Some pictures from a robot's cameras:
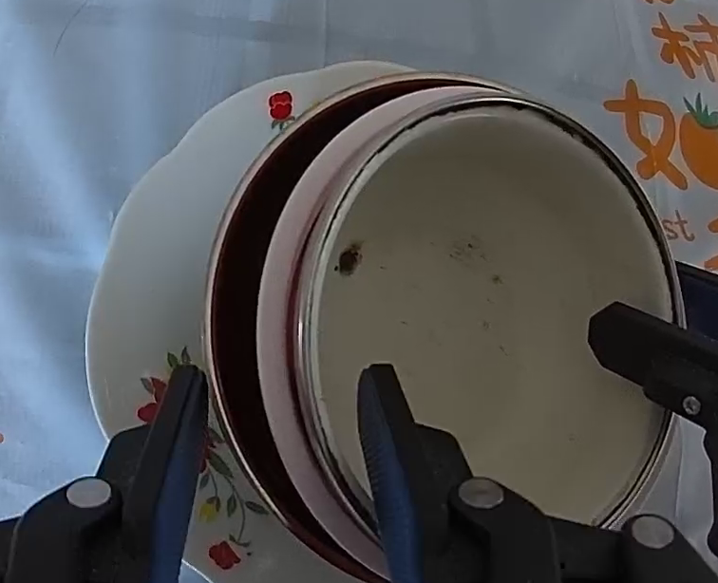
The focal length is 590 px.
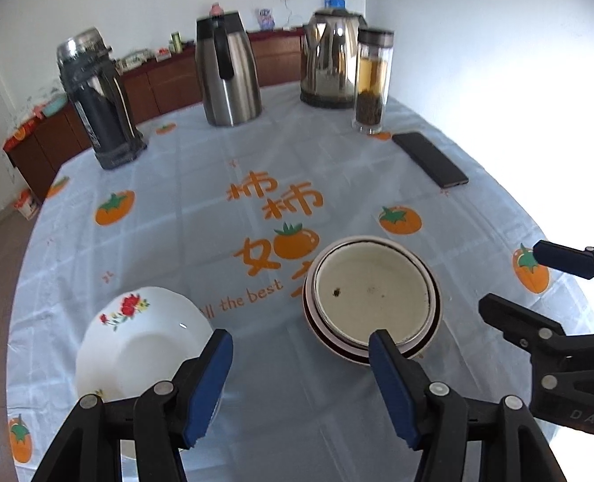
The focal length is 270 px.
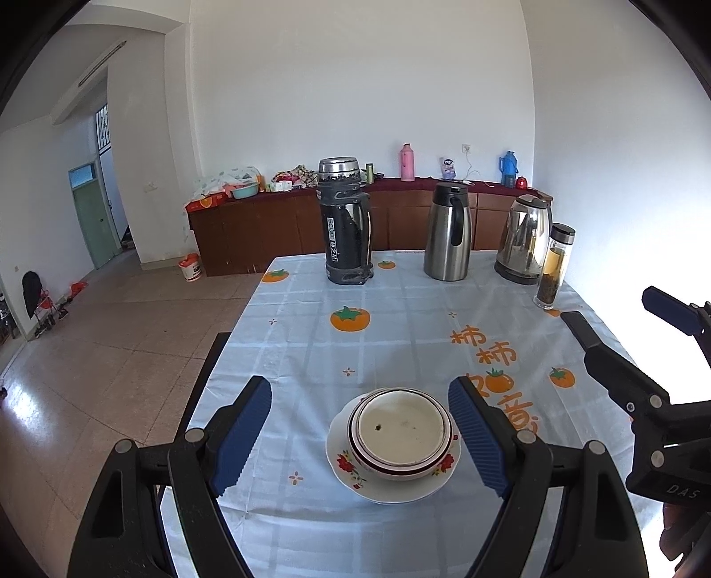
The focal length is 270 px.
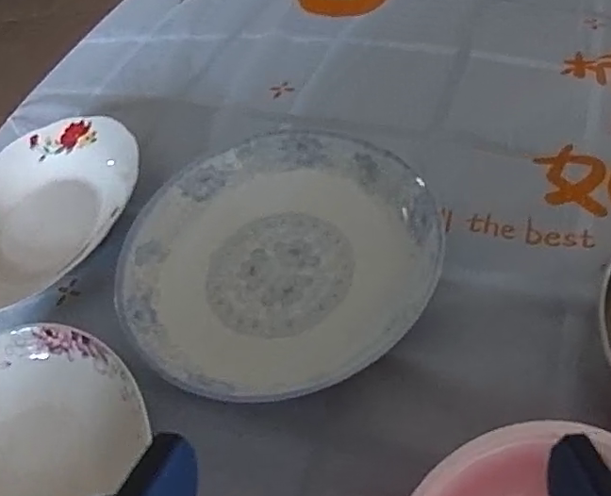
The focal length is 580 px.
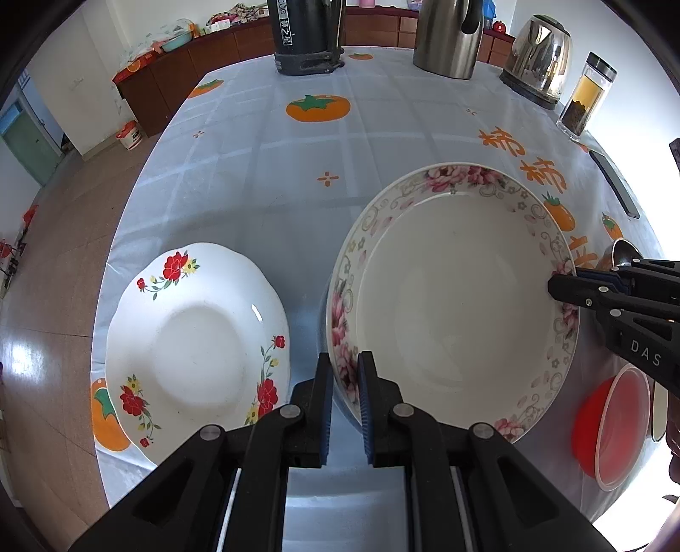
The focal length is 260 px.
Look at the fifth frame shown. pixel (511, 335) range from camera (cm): 15.0
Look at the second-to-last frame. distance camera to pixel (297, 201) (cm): 35.0
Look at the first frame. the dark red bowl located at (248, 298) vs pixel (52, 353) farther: pixel (52, 353)
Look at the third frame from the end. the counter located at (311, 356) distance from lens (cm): 52.9
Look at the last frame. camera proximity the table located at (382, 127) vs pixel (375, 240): pixel (375, 240)
